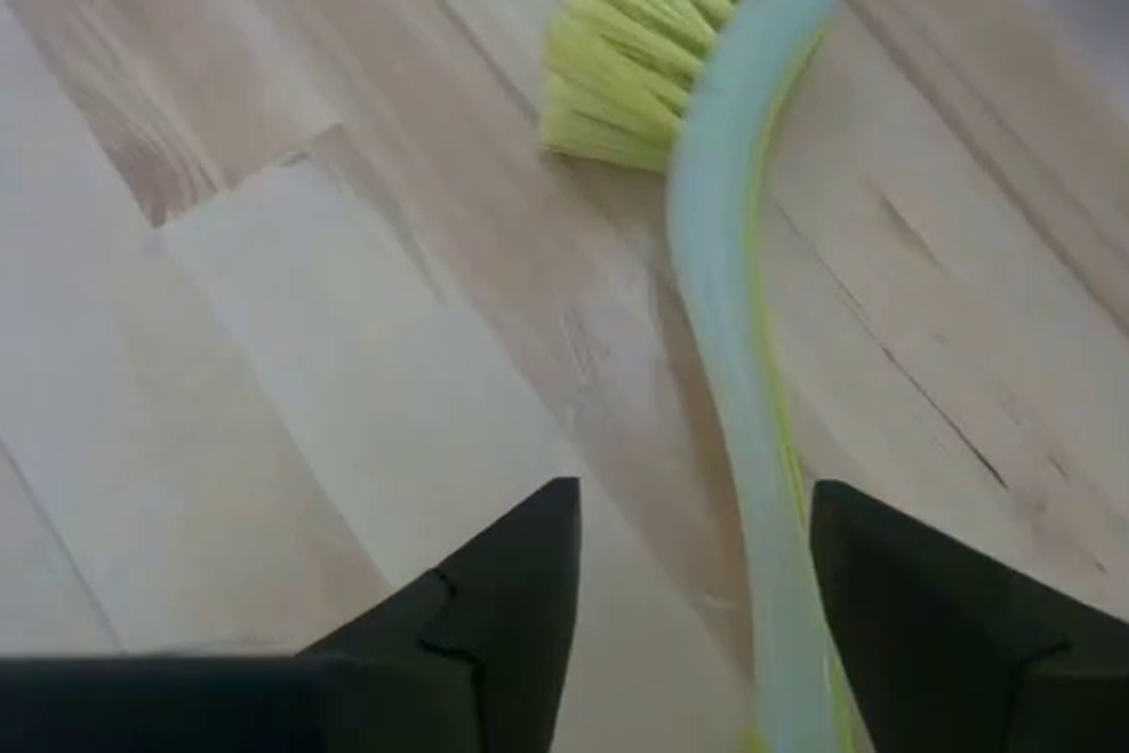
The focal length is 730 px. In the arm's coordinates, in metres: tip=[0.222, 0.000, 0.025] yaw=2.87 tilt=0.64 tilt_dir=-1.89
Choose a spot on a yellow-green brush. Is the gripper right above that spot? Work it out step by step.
Yellow-green brush: at (675, 59)
Going straight down, the gripper lands at: (674, 528)
Gap right in the picture ≈ 0.000 m
Gap up in the picture ≈ 0.087 m
Picture right, in the arm's axes = (cos(yaw), sin(yaw)) = (cos(2.87), sin(2.87)) = (-0.963, 0.268)
Picture up, in the arm's axes = (-sin(yaw), cos(yaw)) = (-0.268, -0.963)
Move = gap right * picture right + gap up * picture up = 0.000 * (-0.963, 0.268) + 0.087 * (-0.268, -0.963) = (-0.023, -0.084) m
New position = tip + move = (0.222, 0.000) + (-0.023, -0.084) = (0.199, -0.084) m
Length of the move = sqrt((-0.023)^2 + (-0.084)^2) = 0.087 m
Lined up (within 0.02 m)? 0.087 >= 0.02, so no
